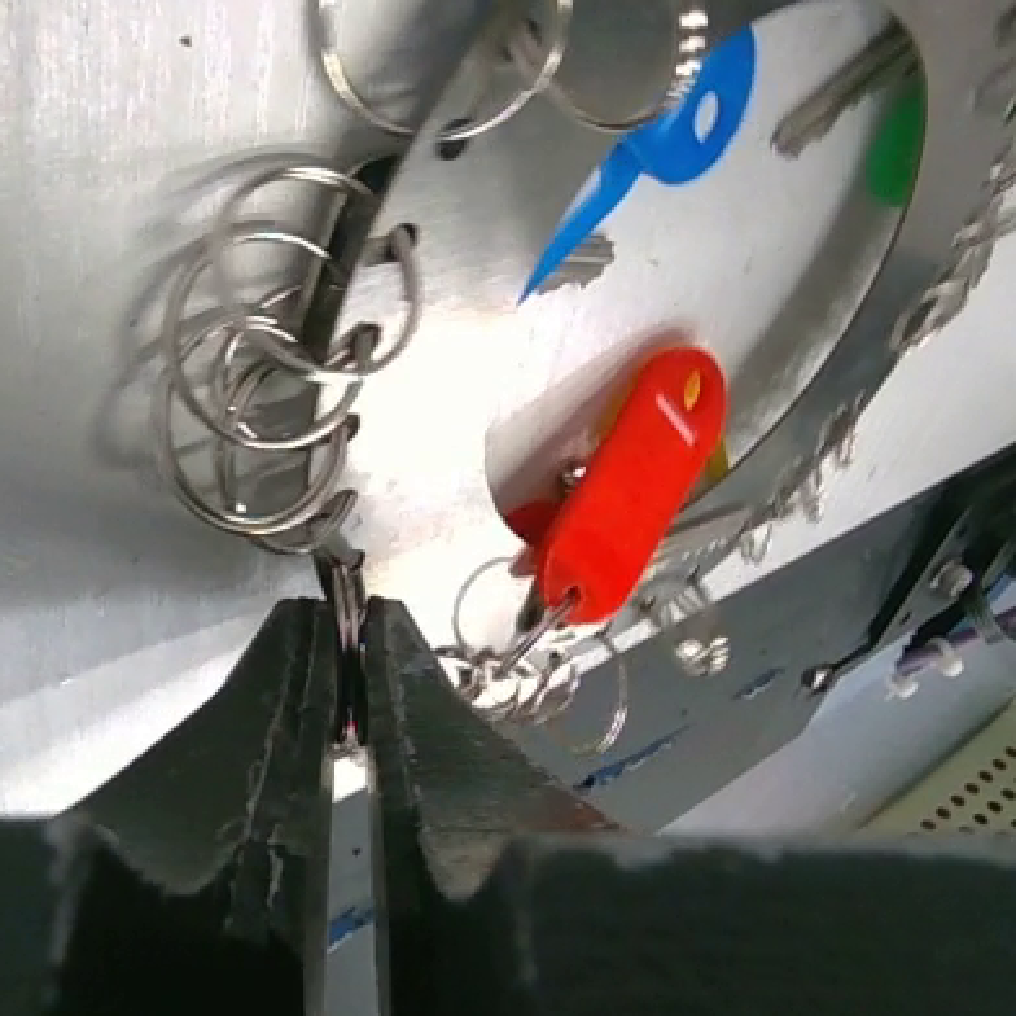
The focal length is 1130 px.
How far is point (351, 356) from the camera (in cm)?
12.5
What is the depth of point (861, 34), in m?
0.153
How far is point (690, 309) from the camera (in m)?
0.172
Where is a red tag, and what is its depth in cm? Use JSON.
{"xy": [664, 439], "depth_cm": 17.5}
